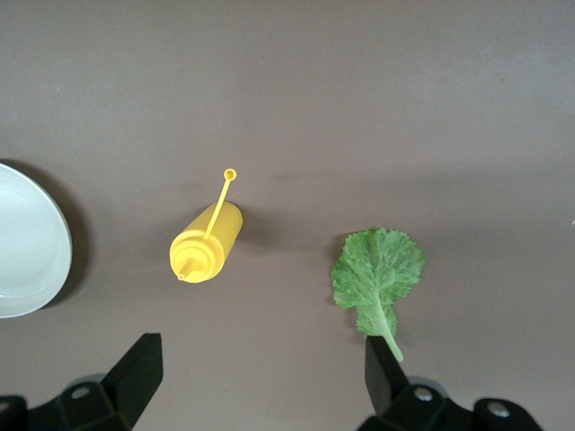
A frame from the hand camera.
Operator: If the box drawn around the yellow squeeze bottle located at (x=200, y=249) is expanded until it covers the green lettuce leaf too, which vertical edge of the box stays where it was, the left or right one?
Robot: Left
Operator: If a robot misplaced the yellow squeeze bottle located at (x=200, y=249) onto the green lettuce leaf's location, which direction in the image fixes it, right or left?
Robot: Left
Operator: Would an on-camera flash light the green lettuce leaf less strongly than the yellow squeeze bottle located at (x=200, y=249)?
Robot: Yes
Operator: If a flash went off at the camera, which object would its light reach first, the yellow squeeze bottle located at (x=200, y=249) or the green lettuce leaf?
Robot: The yellow squeeze bottle
